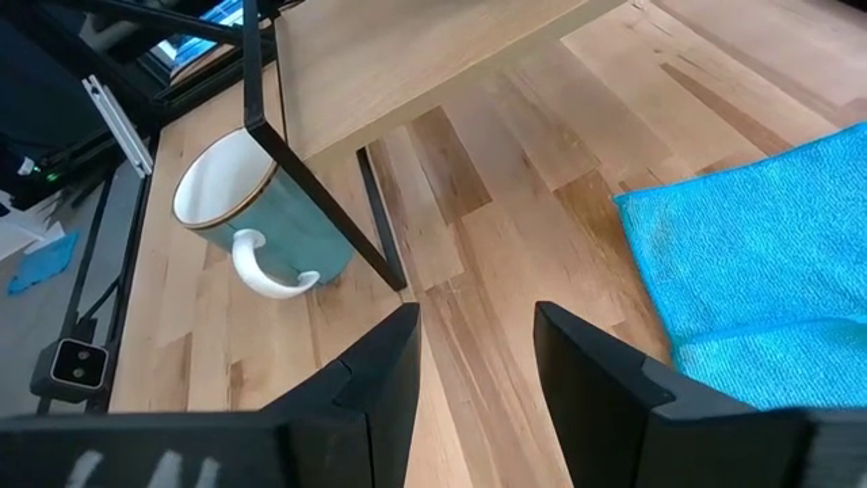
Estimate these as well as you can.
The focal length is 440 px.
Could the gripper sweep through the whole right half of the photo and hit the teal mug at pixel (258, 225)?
No.
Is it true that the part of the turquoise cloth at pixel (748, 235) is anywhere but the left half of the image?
Yes.
